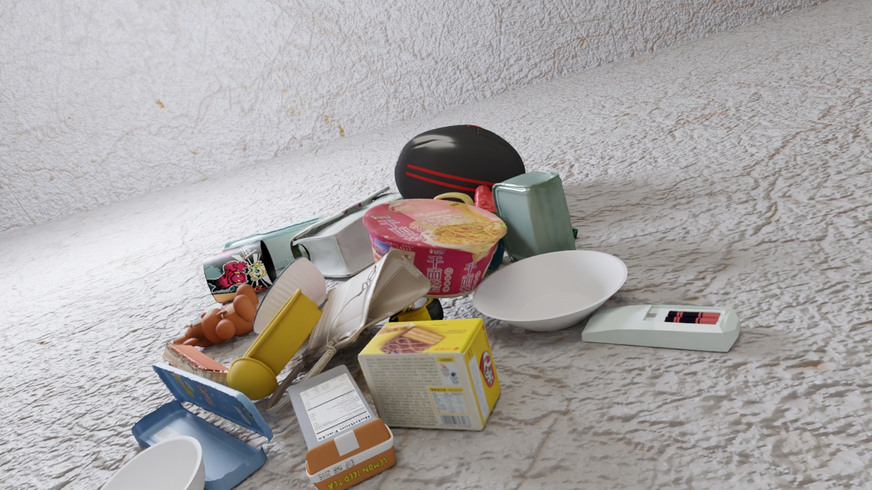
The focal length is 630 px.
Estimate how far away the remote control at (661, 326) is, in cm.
60.8
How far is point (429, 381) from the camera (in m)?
0.55
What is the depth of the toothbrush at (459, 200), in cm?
91.7
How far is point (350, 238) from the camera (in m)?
1.04
